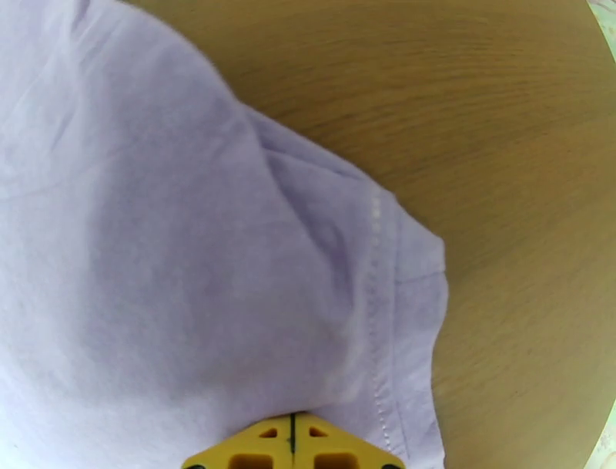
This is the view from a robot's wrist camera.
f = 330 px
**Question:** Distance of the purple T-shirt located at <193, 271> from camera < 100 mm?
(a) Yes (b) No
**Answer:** a

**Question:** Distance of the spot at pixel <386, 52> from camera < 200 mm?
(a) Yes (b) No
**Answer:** a

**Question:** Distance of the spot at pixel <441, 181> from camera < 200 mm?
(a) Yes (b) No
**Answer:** a

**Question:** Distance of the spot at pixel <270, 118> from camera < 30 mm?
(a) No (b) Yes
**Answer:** a

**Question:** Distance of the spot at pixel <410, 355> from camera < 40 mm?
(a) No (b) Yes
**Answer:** a

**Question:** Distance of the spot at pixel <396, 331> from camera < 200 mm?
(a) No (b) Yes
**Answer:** b

